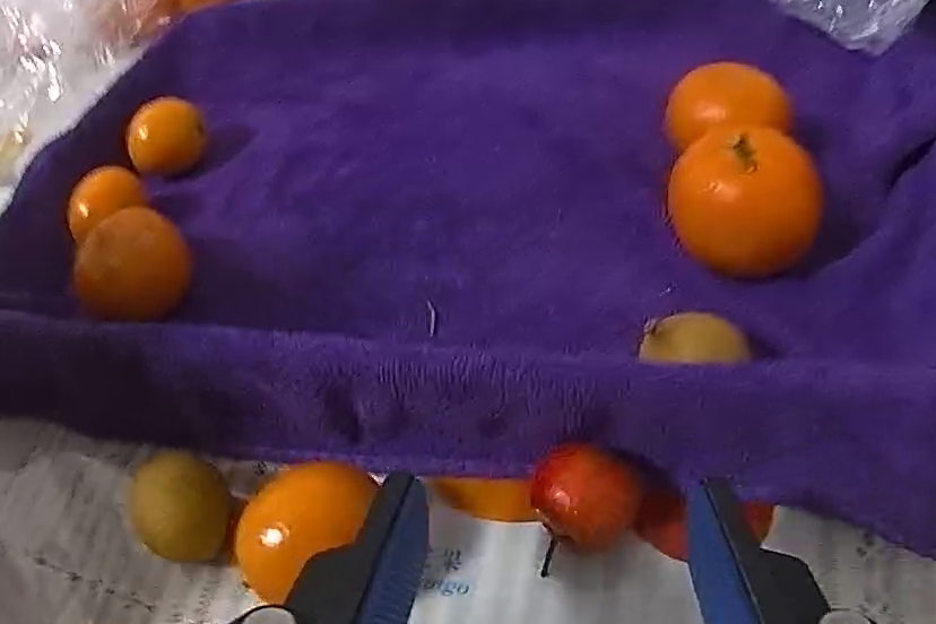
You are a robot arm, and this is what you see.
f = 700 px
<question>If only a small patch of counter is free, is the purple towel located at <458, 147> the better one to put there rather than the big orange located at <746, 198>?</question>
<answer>no</answer>
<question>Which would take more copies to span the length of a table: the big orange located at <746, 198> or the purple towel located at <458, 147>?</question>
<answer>the big orange</answer>
